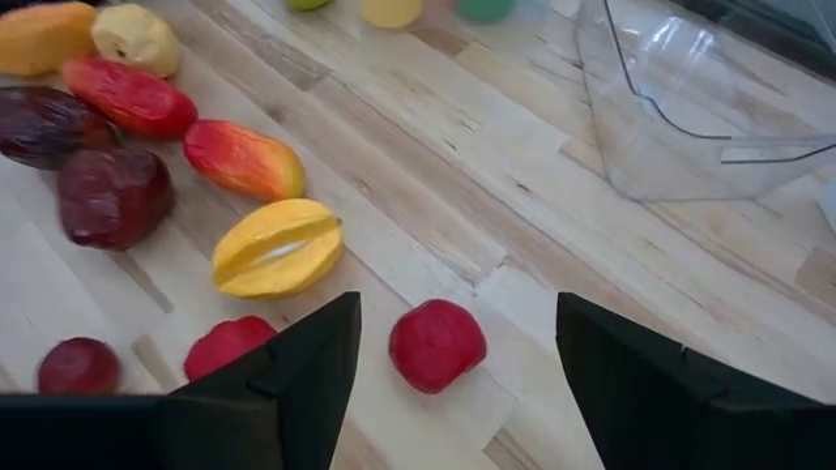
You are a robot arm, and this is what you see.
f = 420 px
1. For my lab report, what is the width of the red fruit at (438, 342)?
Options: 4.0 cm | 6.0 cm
6.0 cm
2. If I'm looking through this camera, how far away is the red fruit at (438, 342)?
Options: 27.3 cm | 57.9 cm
27.3 cm
